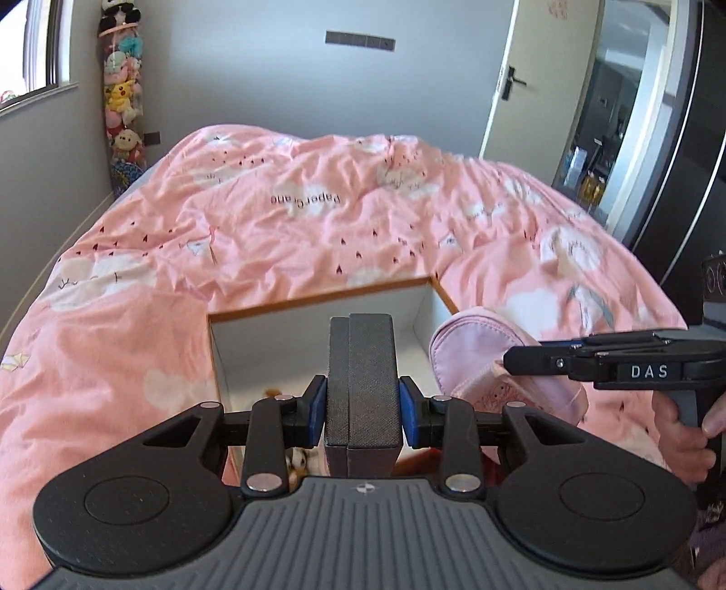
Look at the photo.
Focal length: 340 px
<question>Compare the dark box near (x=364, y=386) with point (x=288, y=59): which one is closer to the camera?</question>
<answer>The dark box near (x=364, y=386).</answer>
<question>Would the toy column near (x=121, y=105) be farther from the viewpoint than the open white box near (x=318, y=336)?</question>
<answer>Yes.</answer>
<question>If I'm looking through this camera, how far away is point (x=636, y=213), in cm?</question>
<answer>~164.0 cm.</answer>
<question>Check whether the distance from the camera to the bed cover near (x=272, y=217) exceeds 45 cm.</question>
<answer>Yes.</answer>
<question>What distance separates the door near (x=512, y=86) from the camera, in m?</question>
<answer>~1.798 m.</answer>
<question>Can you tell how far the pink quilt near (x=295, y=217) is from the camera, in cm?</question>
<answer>~74.7 cm.</answer>
